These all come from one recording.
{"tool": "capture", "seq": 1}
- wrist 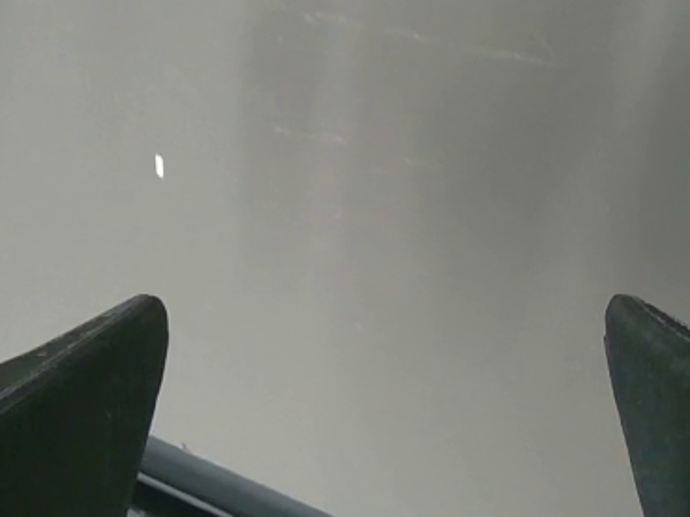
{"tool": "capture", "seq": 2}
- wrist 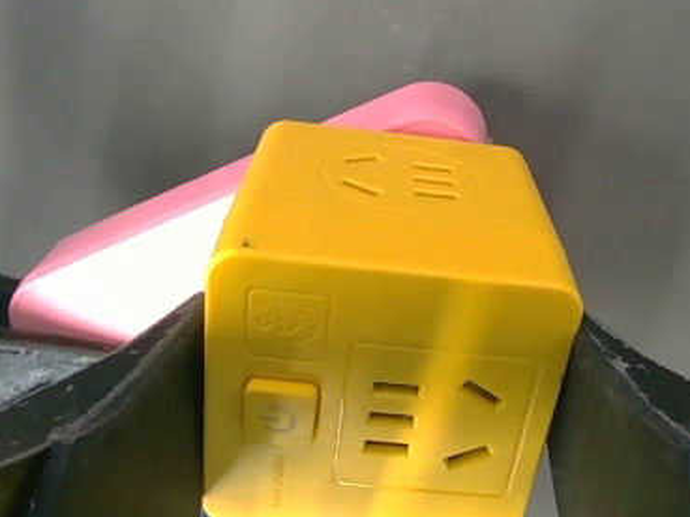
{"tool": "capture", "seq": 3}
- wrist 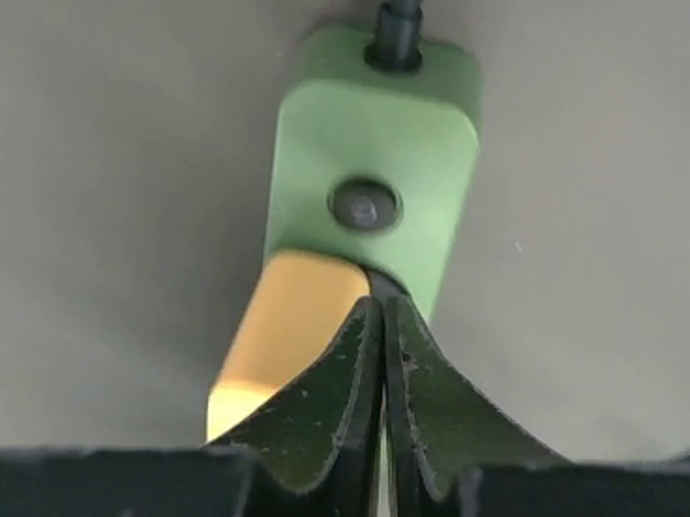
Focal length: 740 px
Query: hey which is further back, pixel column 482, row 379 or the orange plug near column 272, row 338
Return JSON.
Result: {"estimate": "pixel column 482, row 379"}
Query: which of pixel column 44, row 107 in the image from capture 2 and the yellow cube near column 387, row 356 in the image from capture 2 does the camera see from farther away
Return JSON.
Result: {"estimate": "pixel column 44, row 107 in the image from capture 2"}
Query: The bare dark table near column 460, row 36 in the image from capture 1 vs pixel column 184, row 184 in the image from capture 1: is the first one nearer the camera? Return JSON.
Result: {"estimate": true}
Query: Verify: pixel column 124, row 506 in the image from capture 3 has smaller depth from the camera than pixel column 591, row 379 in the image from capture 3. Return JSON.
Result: {"estimate": true}
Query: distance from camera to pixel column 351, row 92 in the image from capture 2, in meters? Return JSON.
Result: {"estimate_m": 0.222}
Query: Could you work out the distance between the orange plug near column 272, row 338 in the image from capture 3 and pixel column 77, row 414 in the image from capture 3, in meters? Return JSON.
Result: {"estimate_m": 0.156}
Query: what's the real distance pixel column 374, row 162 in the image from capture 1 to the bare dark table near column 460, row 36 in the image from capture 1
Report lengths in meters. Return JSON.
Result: {"estimate_m": 0.049}
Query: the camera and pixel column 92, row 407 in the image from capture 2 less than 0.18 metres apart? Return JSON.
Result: {"estimate": true}
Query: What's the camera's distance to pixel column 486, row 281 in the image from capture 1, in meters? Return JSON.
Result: {"estimate_m": 0.232}
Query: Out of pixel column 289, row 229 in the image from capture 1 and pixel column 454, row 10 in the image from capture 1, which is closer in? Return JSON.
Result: {"estimate": "pixel column 454, row 10 in the image from capture 1"}
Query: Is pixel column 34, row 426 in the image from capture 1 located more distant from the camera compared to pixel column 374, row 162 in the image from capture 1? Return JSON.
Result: {"estimate": false}
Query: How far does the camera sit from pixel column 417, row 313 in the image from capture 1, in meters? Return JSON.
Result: {"estimate_m": 0.247}
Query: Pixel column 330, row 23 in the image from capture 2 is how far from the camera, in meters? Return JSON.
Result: {"estimate_m": 0.220}
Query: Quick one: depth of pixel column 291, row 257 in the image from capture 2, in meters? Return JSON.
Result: {"estimate_m": 0.111}
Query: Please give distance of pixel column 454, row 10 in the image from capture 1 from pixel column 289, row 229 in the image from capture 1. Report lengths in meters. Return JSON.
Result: {"estimate_m": 0.095}
